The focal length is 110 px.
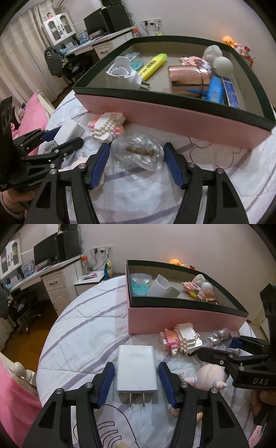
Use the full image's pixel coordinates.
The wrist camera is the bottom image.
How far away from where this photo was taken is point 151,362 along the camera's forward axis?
0.335 feet

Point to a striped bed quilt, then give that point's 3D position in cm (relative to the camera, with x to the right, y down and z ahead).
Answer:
(82, 334), at (-7.7, -0.4, 14.3)

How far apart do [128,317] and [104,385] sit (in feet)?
0.271

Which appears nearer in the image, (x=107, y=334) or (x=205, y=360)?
(x=205, y=360)

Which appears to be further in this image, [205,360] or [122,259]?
[122,259]

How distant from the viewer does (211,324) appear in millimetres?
150

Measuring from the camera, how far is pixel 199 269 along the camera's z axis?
104.3 cm

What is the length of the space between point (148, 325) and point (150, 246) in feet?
4.295

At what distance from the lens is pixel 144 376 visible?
0.093m

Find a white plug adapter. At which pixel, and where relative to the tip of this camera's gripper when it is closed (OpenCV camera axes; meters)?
(136, 367), offset (0.001, -0.006, -0.033)

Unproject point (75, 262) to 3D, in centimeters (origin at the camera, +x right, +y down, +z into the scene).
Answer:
(-65.5, -82.2, 80.6)

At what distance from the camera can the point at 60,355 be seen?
0.118 m

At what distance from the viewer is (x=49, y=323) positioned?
112.1 centimetres

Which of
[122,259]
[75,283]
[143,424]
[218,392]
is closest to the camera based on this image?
[218,392]

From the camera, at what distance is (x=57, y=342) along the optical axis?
5.09 inches

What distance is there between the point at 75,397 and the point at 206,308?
0.182 metres

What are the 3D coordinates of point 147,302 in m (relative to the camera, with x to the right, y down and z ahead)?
(0.014, -0.039, 0.114)

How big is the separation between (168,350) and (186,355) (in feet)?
0.087

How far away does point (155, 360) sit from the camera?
0.413 ft
